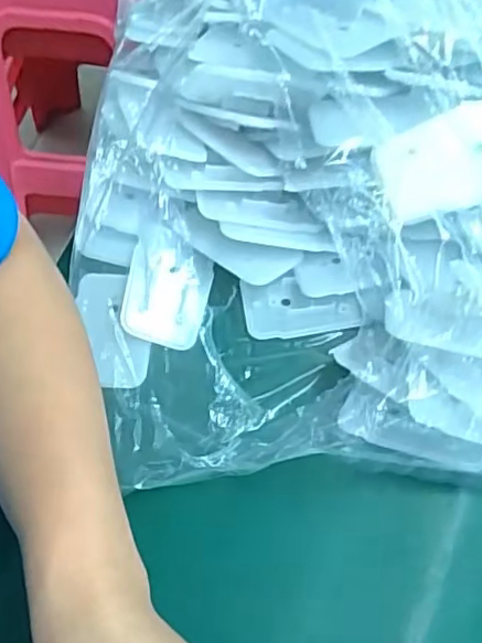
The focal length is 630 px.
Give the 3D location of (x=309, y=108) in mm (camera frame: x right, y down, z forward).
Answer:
(30, -102, 369)

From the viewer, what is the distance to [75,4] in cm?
90.4

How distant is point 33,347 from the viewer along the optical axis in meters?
0.269

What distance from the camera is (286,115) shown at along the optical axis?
0.370 metres

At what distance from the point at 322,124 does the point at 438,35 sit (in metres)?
0.060

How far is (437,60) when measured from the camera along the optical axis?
14.14 inches

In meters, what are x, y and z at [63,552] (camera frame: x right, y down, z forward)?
(-0.060, 0.078, 0.196)

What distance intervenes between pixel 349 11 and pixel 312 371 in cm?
17.2

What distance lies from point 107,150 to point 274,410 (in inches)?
6.59

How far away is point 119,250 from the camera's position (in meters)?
0.367

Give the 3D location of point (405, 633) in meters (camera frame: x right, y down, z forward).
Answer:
(0.073, 0.140, 0.273)

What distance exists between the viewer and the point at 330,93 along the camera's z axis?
364 mm

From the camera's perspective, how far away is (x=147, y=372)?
0.331m

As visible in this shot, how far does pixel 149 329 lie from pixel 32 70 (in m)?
1.082

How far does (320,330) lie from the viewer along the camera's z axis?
0.355 metres

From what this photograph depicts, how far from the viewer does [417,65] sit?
0.361 metres

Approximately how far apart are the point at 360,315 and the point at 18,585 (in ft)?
0.738

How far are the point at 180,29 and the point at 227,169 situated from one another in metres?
0.094
